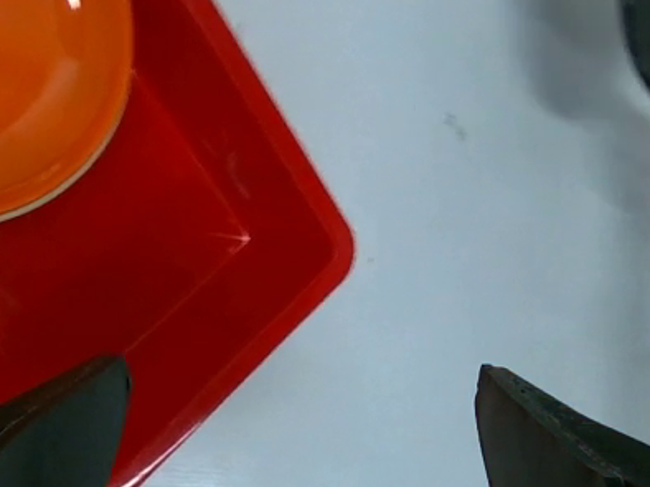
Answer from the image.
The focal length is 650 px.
the surface at (268, 266) camera distance: 34.3 cm
straight-line distance the surface at (268, 266) to the surface at (584, 405): 40.3 cm
range the surface at (388, 321) to the surface at (436, 38): 19.3 cm
distance between the surface at (487, 387) and the surface at (487, 288): 37.9 cm
